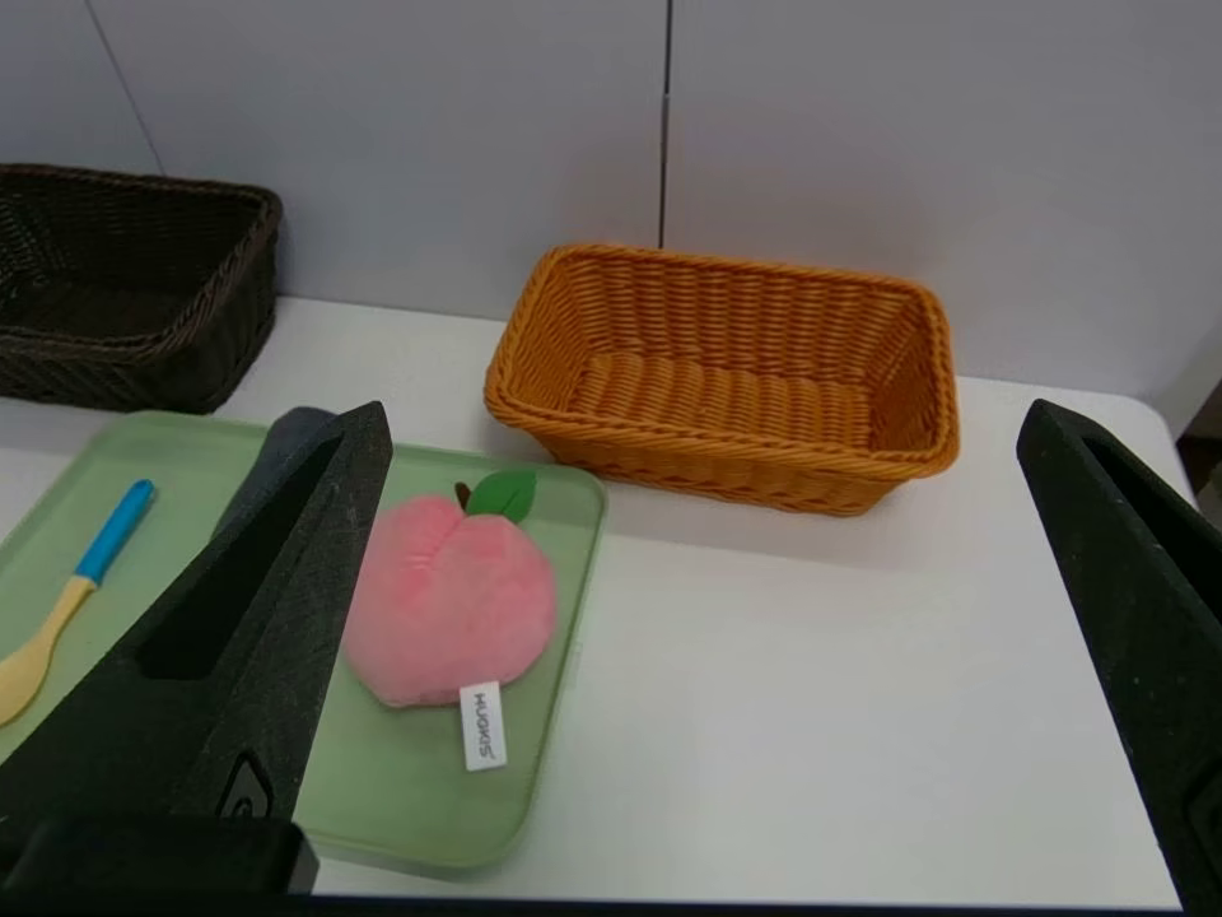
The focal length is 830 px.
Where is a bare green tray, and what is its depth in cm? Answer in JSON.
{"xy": [395, 804], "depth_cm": 42.9}
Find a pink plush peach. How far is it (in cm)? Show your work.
Pixel: (451, 619)
Endpoints: (424, 496), (463, 686)
Size in pixels = √((463 − 424)² + (686 − 496)²) = 194 px
Physical size ≈ 10.6 cm
Distance from the camera = focal length × physical size / size in pixels = 830 × 10.6 / 194 = 45.4 cm
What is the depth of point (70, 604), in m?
0.497
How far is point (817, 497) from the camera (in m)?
0.542
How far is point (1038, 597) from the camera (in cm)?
51.8
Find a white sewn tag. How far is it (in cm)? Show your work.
Pixel: (479, 696)
Endpoints: (478, 684), (487, 769)
Size in pixels = √((487 − 478)² + (769 − 684)²) = 85 px
Physical size ≈ 4.2 cm
Distance from the camera = focal length × physical size / size in pixels = 830 × 4.2 / 85 = 41.0 cm
